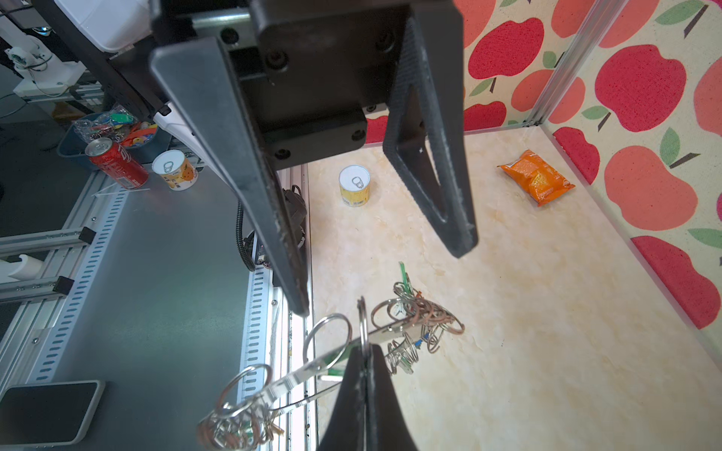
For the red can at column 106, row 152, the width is 68 mm.
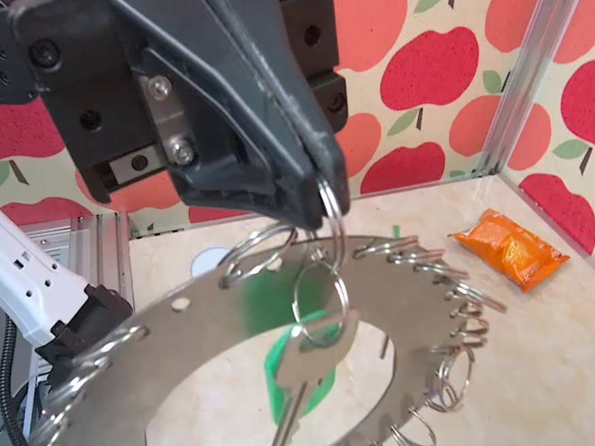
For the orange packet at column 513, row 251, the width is 76 mm.
